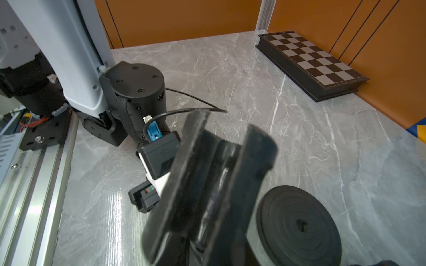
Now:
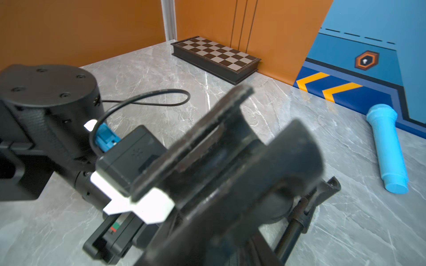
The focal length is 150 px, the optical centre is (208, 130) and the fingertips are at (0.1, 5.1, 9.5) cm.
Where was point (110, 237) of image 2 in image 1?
[144, 195]
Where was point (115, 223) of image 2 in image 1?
[150, 187]
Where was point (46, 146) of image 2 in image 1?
[124, 121]
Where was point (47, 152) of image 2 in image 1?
[124, 125]
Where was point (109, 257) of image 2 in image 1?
[140, 206]
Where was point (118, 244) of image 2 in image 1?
[147, 202]
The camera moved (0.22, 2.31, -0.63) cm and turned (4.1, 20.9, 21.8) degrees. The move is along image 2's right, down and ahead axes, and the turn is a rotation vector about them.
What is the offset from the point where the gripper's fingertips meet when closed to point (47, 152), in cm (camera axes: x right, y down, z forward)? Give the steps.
Same point in image 1: (124, 125)
Lens distortion: small, but non-square pixels can throw off triangulation
Depth by eye ≈ 13.1 cm
Right of the camera = (x - centre x) * depth / focal length = (47 - 208) * 13.1 / 150 = -14.1 cm
Down from the camera = (y - centre y) * depth / focal length = (152 - 130) * 13.1 / 150 = 1.9 cm
Offset = (right, down, depth) - fingertips = (-14.1, 1.9, 13.1) - (0.1, 5.1, 9.5) = (-14.2, -3.2, 3.6) cm
Would closing now pinch that exact spot? no
